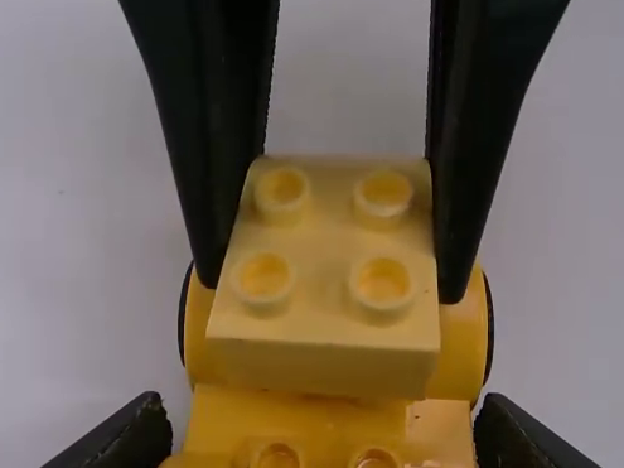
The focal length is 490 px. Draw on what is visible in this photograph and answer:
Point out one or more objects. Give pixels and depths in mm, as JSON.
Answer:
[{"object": "pale yellow brick", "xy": [327, 249], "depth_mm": 79}]

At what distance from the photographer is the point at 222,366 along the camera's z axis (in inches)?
3.05

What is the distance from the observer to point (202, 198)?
2.99 inches

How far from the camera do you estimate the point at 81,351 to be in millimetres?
118

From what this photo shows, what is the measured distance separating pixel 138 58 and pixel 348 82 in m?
0.081

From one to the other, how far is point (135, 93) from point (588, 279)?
0.157 m

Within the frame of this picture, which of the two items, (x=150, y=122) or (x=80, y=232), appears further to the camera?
(x=150, y=122)

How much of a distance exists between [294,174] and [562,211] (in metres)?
0.095

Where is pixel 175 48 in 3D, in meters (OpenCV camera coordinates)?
(-0.018, -0.024, 0.065)

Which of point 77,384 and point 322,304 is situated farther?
point 77,384

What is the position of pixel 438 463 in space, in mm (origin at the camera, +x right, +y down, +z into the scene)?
(22, 39, 83)

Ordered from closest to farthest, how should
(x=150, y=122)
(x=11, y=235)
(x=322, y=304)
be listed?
(x=322, y=304) → (x=11, y=235) → (x=150, y=122)

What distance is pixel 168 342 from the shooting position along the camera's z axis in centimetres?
11.9

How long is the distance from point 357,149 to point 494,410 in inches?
3.74

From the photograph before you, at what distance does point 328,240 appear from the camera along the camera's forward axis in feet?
0.262

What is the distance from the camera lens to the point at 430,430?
86mm

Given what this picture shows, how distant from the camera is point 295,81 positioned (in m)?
0.180

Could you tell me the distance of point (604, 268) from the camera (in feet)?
0.428
